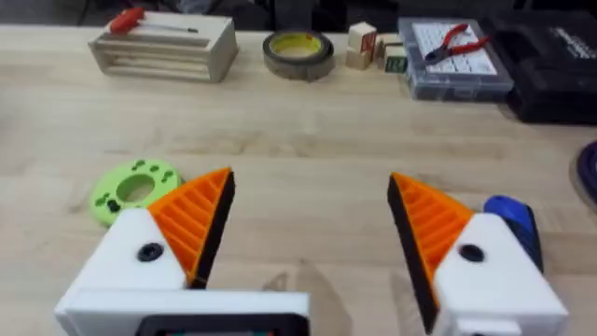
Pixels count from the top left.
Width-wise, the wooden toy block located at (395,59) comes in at 3.5 centimetres.
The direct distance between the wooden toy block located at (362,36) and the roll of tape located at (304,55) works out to 10.4 centimetres.
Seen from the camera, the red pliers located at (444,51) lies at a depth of 48.9 centimetres.
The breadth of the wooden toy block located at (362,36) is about 4.1 centimetres.
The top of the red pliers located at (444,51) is 4.7 centimetres above the table.
